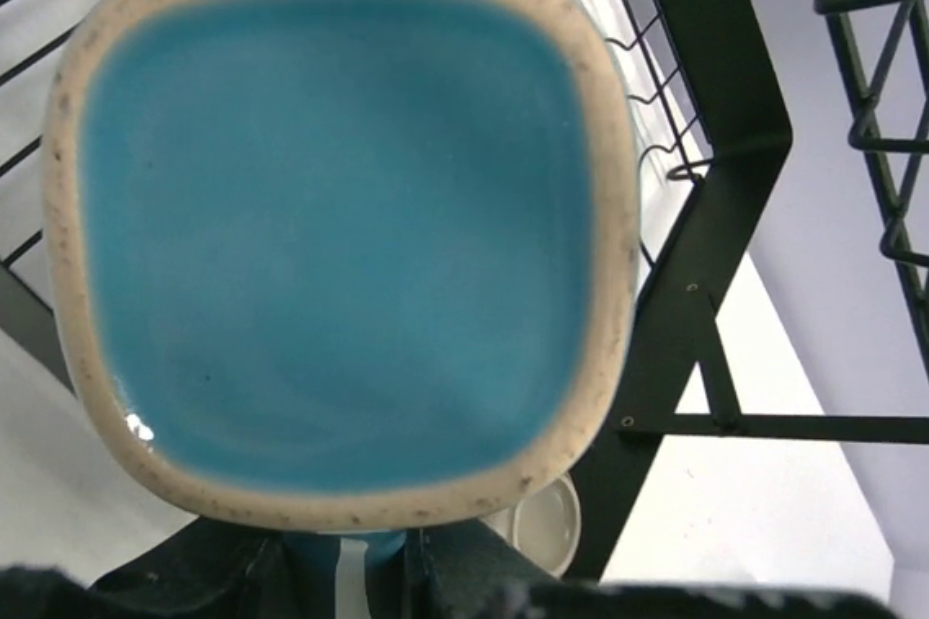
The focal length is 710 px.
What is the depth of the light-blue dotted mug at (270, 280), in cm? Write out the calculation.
Actual span ~ 6.5 cm
Endpoints: (53, 280), (634, 280)
Span in pixels = 634 - 53 = 581 px
Depth = focal length * actual span / span in pixels = 710 * 6.5 / 581 = 7.9 cm
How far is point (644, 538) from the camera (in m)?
0.452
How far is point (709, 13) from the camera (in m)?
0.406
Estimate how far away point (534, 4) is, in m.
0.074
